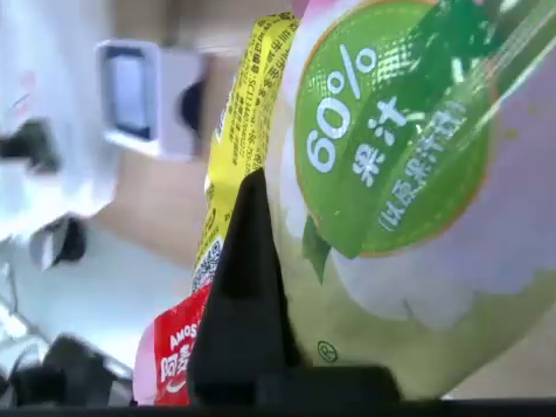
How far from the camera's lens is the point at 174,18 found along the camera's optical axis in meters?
0.43

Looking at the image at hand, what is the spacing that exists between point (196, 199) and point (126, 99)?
5.25 inches

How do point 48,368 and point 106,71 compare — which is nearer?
point 106,71

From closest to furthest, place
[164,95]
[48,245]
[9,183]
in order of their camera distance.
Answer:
1. [164,95]
2. [9,183]
3. [48,245]

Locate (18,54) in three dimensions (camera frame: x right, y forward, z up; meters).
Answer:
(-0.375, 0.514, 0.223)

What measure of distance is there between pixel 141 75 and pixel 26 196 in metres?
0.29

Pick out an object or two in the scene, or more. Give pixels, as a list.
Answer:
- pouch [435,197]

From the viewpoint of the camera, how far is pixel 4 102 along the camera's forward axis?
1.653 feet

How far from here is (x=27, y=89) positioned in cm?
52.8

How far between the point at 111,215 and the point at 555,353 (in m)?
0.51

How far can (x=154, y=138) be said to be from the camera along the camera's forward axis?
15.24 inches

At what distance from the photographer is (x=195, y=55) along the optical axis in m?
0.40

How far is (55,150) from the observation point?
457 mm

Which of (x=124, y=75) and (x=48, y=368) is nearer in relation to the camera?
(x=124, y=75)

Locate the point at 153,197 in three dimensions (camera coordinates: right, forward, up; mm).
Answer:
(-162, 482, 14)

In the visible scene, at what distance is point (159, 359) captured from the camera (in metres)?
0.12

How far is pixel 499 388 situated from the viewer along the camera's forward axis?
29.4 cm

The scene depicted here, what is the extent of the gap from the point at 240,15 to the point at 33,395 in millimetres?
653
